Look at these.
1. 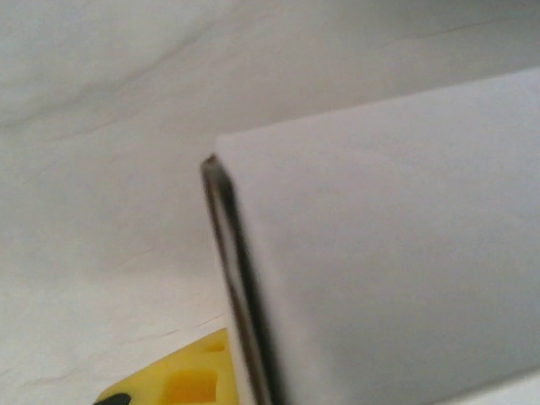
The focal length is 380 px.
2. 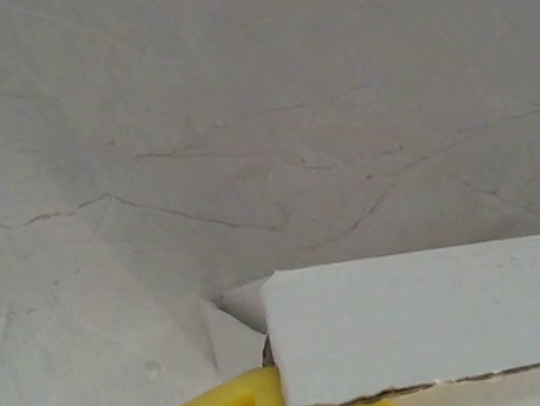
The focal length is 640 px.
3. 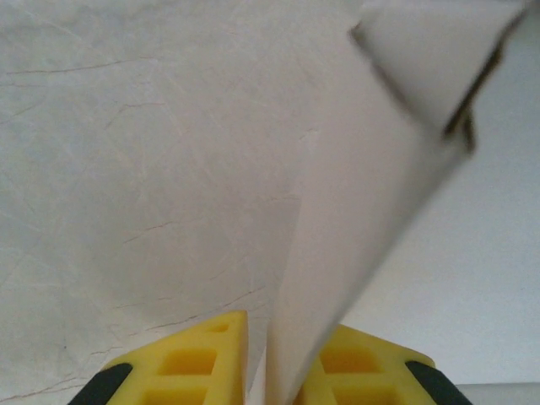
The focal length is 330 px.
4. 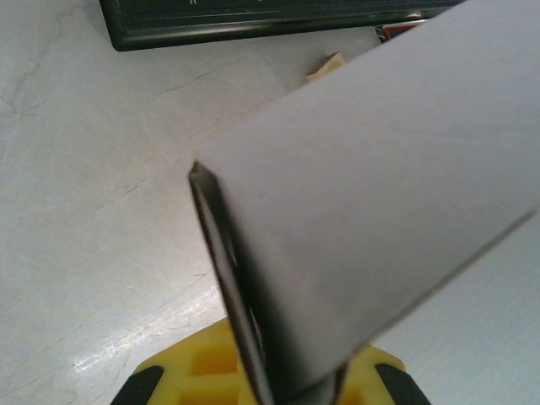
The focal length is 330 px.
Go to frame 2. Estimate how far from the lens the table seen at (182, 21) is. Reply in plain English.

Close to 221 mm.

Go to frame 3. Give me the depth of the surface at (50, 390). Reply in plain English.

Its depth is about 101 mm.

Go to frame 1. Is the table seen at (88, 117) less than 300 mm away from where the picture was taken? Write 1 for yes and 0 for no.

1

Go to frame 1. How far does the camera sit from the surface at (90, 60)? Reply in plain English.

Maybe 158 mm.

